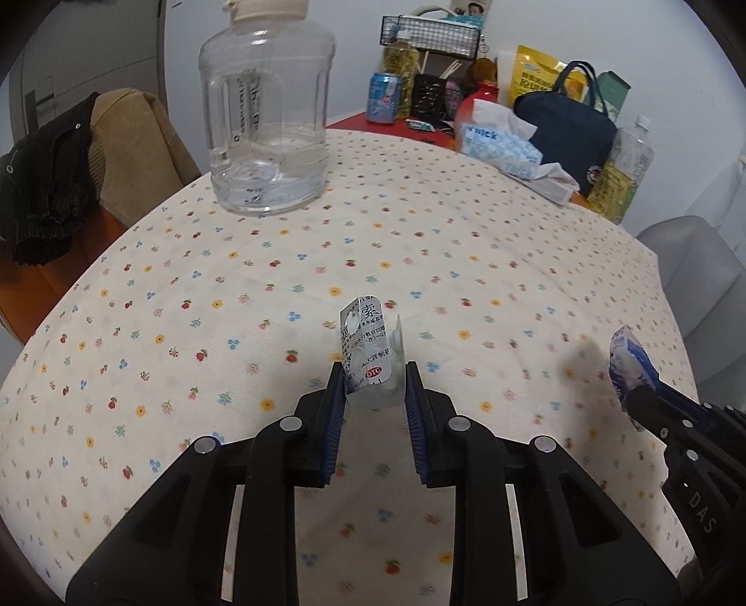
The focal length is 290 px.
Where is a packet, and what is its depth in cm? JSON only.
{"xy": [371, 354], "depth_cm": 10.9}
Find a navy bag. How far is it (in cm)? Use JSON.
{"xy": [576, 135], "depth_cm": 38.6}
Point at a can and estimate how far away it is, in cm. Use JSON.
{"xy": [384, 91], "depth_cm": 46.2}
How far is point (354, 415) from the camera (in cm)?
13.8
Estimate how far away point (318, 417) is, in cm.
8.3
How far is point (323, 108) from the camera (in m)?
0.221
